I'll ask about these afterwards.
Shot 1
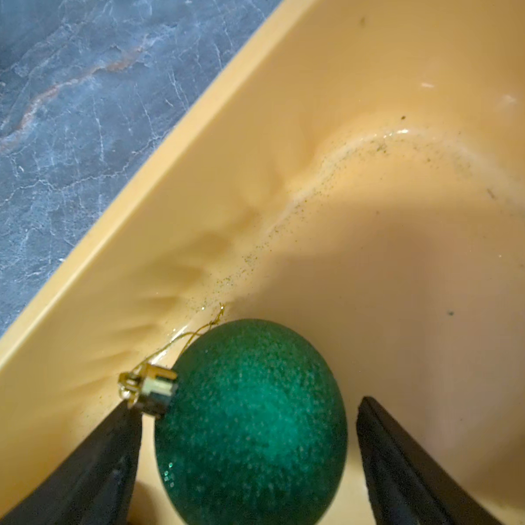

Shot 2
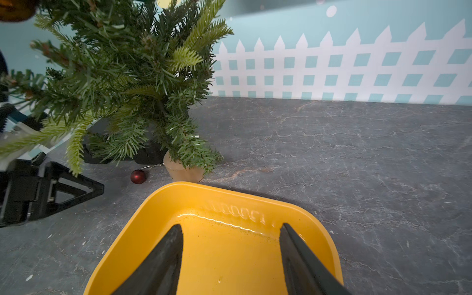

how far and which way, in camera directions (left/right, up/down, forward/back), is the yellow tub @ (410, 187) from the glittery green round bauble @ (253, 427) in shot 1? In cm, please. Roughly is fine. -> Right 6 cm, up 6 cm and forward 4 cm.
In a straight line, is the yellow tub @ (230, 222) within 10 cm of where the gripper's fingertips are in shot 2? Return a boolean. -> False
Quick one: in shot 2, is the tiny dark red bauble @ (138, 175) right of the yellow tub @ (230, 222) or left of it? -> Left.
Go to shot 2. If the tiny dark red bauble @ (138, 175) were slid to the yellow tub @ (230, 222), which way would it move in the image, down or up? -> Down.
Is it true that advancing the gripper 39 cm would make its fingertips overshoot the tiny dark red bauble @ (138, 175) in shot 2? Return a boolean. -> True
